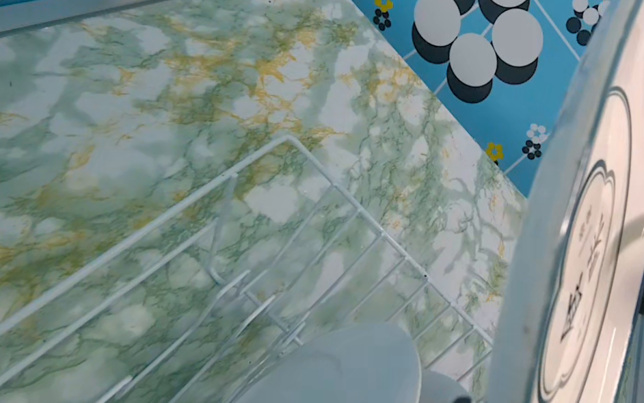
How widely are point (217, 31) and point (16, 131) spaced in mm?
198

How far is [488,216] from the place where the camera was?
1.944ft

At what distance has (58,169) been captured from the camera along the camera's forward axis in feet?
1.386

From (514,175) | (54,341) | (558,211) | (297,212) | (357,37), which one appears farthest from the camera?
(514,175)

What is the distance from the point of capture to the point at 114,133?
0.451m

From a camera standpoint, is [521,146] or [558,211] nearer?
[558,211]

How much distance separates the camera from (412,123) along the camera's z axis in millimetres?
611

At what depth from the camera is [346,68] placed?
0.604m

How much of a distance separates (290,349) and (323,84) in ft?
0.952

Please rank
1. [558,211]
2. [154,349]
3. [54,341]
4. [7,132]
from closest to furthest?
[558,211] < [54,341] < [154,349] < [7,132]

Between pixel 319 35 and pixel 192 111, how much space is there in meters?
0.204

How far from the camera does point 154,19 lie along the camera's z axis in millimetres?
519

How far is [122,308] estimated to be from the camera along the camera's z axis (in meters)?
0.395

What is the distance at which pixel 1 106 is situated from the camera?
42.9 centimetres

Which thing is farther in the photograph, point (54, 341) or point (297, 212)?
point (297, 212)

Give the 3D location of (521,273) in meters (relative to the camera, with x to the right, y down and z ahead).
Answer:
(0.030, 0.011, 0.066)

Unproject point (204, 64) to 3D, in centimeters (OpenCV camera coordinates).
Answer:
(-10.8, -13.1, 51.8)

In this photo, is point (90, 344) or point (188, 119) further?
point (188, 119)

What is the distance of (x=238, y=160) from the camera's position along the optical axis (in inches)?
19.04

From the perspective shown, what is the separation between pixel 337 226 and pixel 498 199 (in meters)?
0.261

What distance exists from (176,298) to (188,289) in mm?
10

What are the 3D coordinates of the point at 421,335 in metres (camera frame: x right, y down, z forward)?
(0.102, 0.126, 0.469)

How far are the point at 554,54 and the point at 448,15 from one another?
17.0 cm
